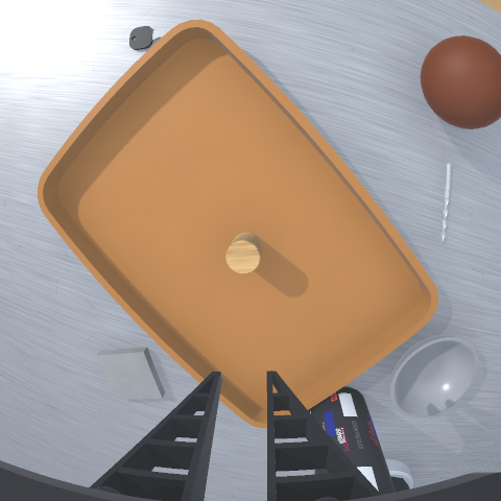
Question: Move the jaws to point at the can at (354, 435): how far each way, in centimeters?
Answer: 7.0 cm right / 11.2 cm down

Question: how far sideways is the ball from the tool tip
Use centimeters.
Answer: 12.7 cm right

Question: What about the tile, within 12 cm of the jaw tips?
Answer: No

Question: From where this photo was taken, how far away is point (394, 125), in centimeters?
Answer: 22.2 cm

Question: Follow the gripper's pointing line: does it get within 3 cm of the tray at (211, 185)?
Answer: No

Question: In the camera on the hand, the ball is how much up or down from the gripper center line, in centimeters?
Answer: 12.7 cm up

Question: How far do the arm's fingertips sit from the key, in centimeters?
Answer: 24.3 cm

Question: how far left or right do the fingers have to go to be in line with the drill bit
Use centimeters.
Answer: 14.6 cm right

